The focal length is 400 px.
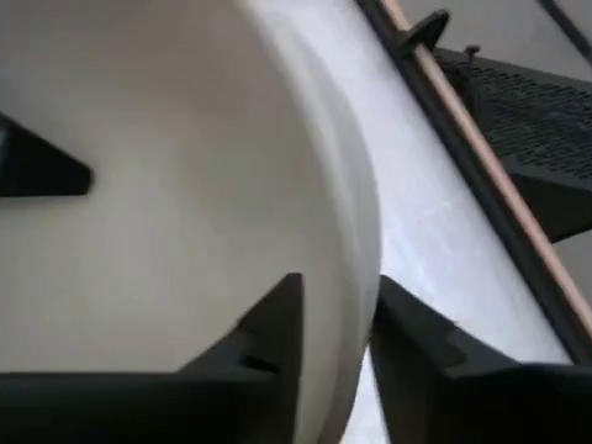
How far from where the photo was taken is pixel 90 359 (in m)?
0.155

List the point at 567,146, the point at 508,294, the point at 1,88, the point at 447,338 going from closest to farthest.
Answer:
the point at 447,338
the point at 1,88
the point at 508,294
the point at 567,146

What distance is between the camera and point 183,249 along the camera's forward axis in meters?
0.163

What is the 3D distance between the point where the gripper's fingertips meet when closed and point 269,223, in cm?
3.9

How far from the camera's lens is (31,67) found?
5.77 inches

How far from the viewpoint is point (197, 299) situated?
15.4 centimetres

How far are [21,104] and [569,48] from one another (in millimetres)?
1899

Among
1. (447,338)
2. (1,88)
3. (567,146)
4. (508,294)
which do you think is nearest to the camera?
(447,338)

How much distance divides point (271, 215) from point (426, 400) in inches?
3.10

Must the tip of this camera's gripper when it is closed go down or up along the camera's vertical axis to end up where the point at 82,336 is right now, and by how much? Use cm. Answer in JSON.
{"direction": "down", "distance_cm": 2.7}

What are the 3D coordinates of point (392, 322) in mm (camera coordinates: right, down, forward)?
(21, 21, 86)

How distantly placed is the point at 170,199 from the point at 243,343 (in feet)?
0.365

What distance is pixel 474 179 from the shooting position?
1.331ft

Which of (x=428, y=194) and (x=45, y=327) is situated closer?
(x=45, y=327)

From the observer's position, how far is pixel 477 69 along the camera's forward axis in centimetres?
77.6

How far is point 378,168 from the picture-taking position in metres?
0.417

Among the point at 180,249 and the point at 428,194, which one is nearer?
the point at 180,249

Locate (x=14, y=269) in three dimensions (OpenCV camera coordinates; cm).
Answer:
(-11.6, 1.9, 16.1)

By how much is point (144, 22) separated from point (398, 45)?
0.387 m

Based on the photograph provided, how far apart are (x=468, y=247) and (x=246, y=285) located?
0.999 feet

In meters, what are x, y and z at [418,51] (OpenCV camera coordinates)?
(0.140, -0.195, 0.457)

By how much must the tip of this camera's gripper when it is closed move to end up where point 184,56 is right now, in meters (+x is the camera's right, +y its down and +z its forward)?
(-0.046, -0.075, 0.024)

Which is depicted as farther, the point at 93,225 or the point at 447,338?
the point at 93,225

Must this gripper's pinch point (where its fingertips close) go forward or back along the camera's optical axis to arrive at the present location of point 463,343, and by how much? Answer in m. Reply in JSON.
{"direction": "back", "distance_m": 0.038}

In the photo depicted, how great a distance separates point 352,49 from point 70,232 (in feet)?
1.320

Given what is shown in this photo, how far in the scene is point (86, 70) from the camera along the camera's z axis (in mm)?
149

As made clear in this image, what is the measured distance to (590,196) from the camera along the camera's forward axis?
702 mm
